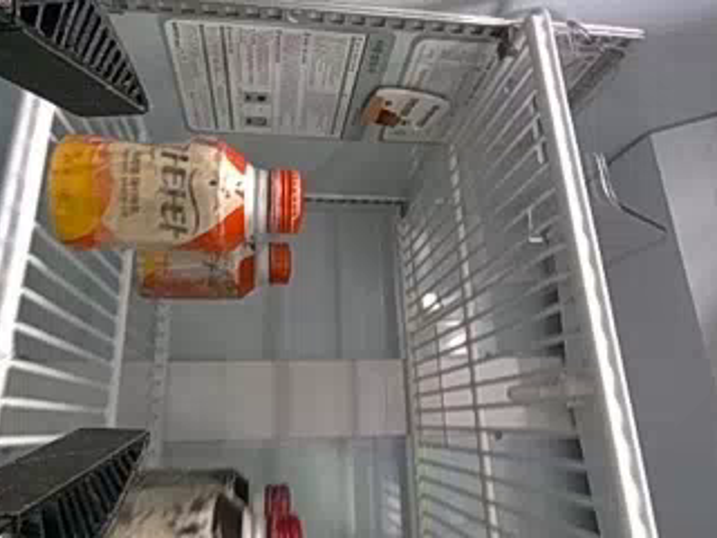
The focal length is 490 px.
How far off is point (402, 413) from whoever took this picture, in centimetres? -> around 54.5 centimetres
Based on this photo, what's the distance between point (680, 503) and point (429, 50), in centimetres? -> around 44.0 centimetres
which is deeper point (680, 503) or point (469, 21) -> point (680, 503)
Has point (429, 50) got more than 60 centimetres of space between it and the camera? -> no
If I drew a straight line from point (149, 243) to point (402, 413), how long would it be, in centimetres? -> around 37.8 centimetres
